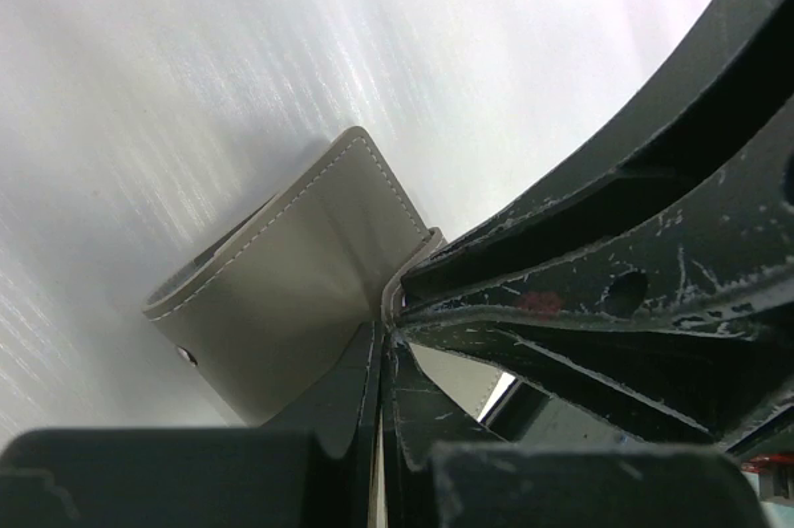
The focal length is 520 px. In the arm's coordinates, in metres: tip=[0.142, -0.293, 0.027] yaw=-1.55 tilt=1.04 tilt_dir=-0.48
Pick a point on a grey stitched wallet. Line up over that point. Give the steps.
Grey stitched wallet: at (267, 307)
Spot straight below the gripper: (379, 340)
Offset right in the image ≈ -0.033 m
Offset up in the image ≈ 0.012 m
Image right, in the arm's axes = (cos(yaw), sin(yaw)) = (cos(-1.55), sin(-1.55)) = (0.021, -1.000)
Image up, in the arm's axes = (-sin(yaw), cos(yaw)) = (1.000, 0.021)
Move = offset right × image right + offset up × image up = -0.033 × (0.021, -1.000) + 0.012 × (1.000, 0.021) = (0.011, 0.033) m
Goal = tip + move = (0.142, -0.293) + (0.011, 0.033) = (0.153, -0.260) m
Distance to move = √(0.011² + 0.033²) = 0.035 m
Already lined up (within 0.02 m)? 0.035 ≥ 0.02, so no
